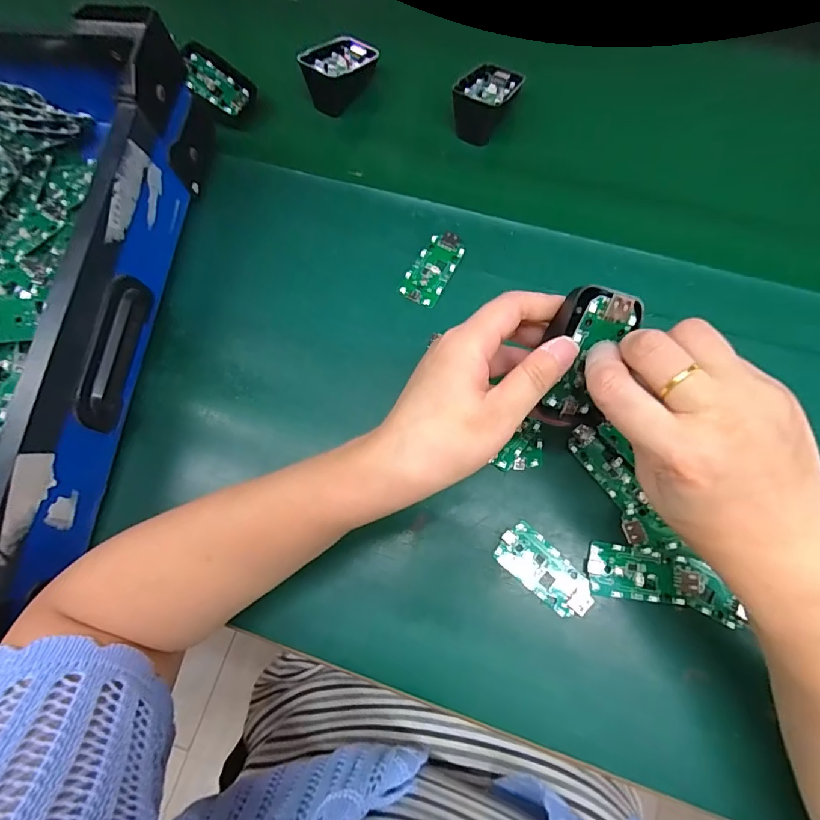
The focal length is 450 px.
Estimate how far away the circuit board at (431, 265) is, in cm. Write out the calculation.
Edges: (453, 233), (412, 302)
Physical size ≈ 6.3 cm
Size in pixels = √((453 - 412)² + (302 - 233)²) = 80 px
Depth = focal length × physical size / size in pixels = 450 × 6.3 / 80 = 35.4 cm
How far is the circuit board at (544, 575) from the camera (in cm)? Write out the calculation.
Edges: (502, 534), (589, 610)
Physical size ≈ 7.4 cm
Size in pixels = √((589 - 502)² + (610 - 534)²) = 116 px
Depth = focal length × physical size / size in pixels = 450 × 7.4 / 116 = 28.7 cm
